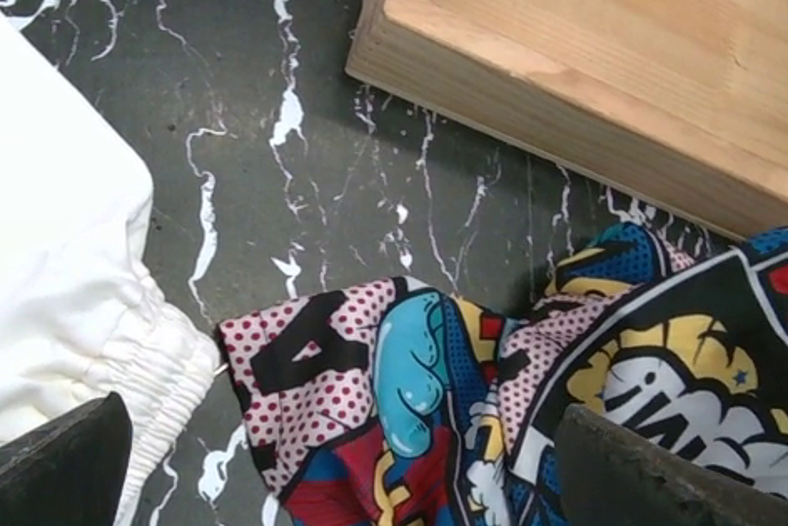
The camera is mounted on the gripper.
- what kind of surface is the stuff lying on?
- It's a dark surface with white marble-style veining.
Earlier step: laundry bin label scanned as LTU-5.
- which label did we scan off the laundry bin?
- LTU-5
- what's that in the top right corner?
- a light wooden block or board
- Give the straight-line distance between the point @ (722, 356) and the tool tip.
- around 17.9 cm
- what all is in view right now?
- A white garment with a gathered edge, a colorful comic-print fabric item, a wooden block or board, and two dark gripper fingers.
